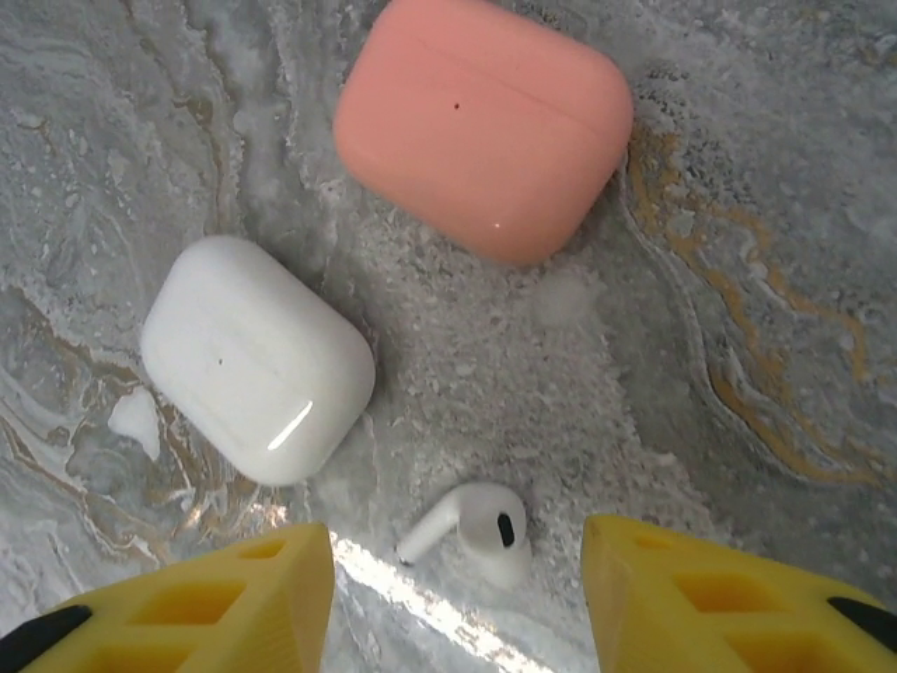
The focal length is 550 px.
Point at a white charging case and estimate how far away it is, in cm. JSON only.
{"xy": [259, 363], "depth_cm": 11.9}
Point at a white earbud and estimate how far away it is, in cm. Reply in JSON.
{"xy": [487, 512], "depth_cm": 11.5}
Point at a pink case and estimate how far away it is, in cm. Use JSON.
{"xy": [481, 119], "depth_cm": 10.3}
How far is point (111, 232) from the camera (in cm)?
16.2
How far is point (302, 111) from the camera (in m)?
0.140
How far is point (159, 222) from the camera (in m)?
0.156
